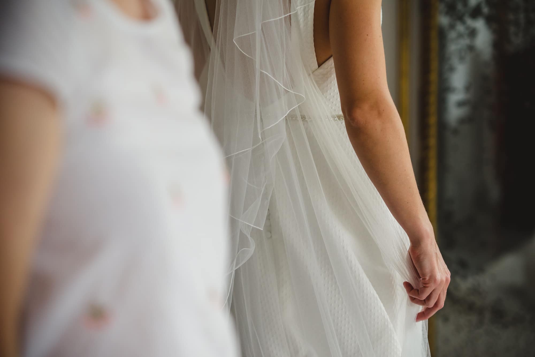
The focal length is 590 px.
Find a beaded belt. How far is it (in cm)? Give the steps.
Location: (309, 118)
Edge pixels: (286, 117), (343, 118)
Size in pixels = √((343 − 286)² + (118 − 117)²) = 57 px
True size ≈ 9.5 cm
Distance from the camera = focal length × true size ÷ size in pixels = 590 × 9.5 ÷ 57 = 98.3 cm
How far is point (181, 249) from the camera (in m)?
0.532
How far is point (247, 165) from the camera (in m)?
0.936
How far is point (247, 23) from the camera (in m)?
0.899
